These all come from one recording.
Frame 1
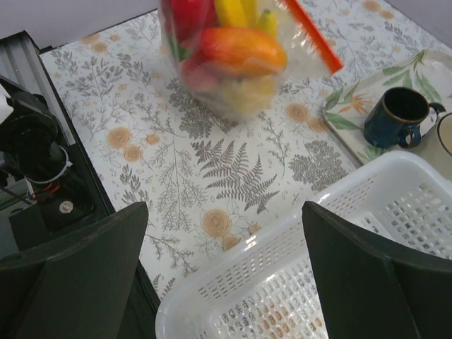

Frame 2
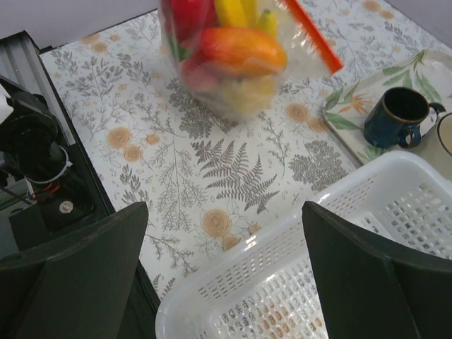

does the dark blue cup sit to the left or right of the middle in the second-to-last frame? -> Right.
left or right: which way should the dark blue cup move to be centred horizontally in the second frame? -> Left.
